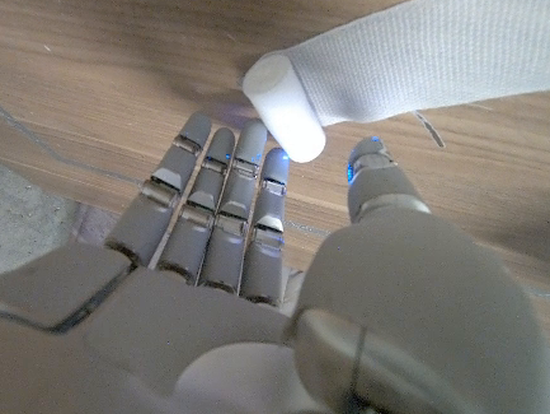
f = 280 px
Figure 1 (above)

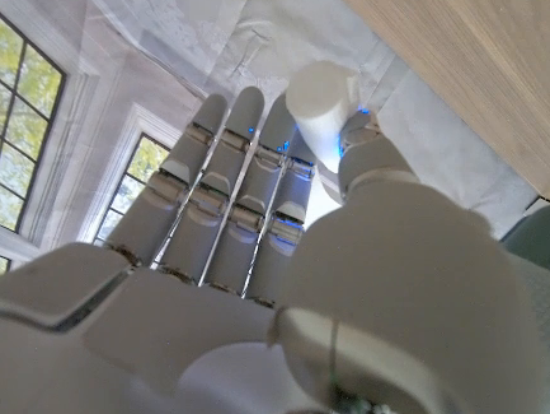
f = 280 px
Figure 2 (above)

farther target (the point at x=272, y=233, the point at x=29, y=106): point at x=29, y=106
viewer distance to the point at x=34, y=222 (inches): 16.9
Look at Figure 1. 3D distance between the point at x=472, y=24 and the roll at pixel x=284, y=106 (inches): 2.7
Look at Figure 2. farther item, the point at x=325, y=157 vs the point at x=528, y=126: point at x=528, y=126
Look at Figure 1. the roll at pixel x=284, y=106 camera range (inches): 5.3
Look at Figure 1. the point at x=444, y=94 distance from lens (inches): 5.4
